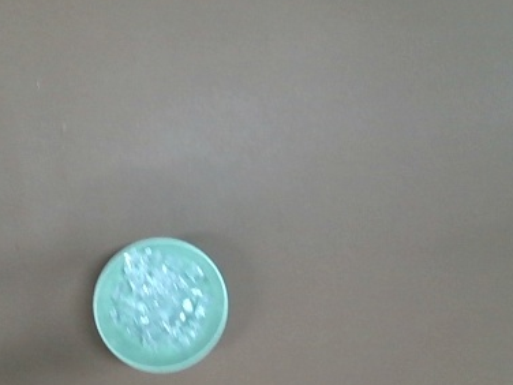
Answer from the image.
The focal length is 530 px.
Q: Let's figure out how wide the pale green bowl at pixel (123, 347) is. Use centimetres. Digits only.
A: 13.8
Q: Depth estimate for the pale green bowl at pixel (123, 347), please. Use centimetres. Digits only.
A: 55.0
